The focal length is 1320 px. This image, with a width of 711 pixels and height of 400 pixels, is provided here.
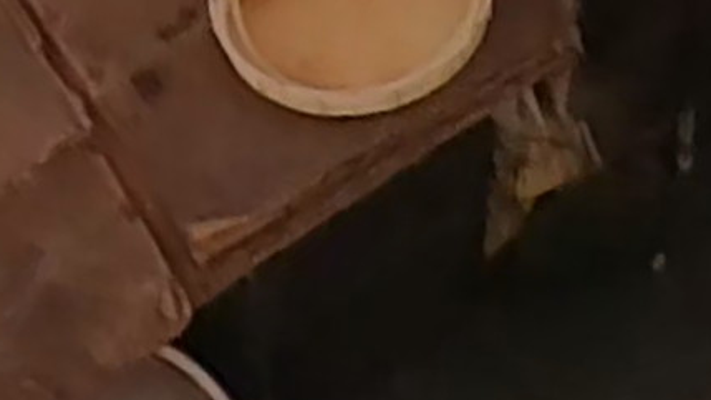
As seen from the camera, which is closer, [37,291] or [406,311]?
[37,291]

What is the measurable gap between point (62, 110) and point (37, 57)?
64 millimetres

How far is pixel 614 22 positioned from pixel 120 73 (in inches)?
19.00

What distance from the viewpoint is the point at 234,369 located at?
1.46 m

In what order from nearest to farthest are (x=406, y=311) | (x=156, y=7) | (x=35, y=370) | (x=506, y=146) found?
(x=35, y=370)
(x=156, y=7)
(x=506, y=146)
(x=406, y=311)

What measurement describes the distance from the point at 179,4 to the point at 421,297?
1.775 feet

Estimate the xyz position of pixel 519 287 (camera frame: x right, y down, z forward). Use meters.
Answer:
(0.194, 0.104, 1.566)

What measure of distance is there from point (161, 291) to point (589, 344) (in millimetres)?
711

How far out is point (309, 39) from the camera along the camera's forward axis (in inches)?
42.01

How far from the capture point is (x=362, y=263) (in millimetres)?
1506

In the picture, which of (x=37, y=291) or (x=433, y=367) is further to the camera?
(x=433, y=367)

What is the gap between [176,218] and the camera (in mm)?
1042

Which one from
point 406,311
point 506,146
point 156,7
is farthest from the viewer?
point 406,311

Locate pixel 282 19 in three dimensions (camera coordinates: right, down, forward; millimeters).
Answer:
(-60, -149, 1079)

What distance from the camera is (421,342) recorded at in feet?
5.06

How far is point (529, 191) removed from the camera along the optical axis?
1359 millimetres

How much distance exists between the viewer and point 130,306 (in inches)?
40.03

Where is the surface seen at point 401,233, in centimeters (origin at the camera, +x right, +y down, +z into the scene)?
(5.3, 3.8, 150.7)

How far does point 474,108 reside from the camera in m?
1.06

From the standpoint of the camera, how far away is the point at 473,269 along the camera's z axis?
5.088 ft

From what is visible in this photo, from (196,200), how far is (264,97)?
99 millimetres

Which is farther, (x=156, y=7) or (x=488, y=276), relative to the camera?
(x=488, y=276)

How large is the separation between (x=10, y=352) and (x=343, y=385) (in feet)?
1.87
